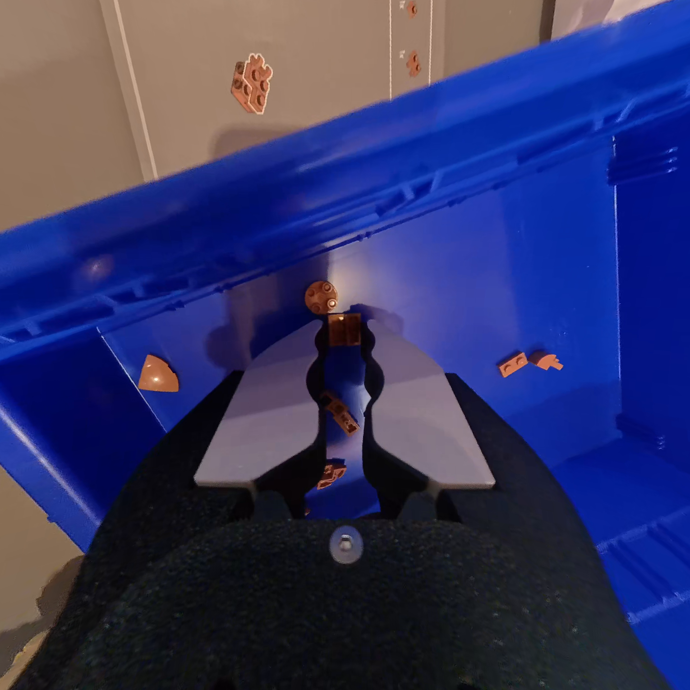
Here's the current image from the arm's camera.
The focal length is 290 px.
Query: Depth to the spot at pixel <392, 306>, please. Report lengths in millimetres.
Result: 148 millimeters
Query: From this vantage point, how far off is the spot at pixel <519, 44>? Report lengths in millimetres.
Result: 124 millimeters
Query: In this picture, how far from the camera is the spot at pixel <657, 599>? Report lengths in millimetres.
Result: 131 millimeters
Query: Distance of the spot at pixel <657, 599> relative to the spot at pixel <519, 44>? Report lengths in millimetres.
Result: 253 millimeters
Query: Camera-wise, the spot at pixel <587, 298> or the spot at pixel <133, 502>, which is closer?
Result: the spot at pixel <133, 502>
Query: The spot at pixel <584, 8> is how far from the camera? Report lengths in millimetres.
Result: 106 millimeters
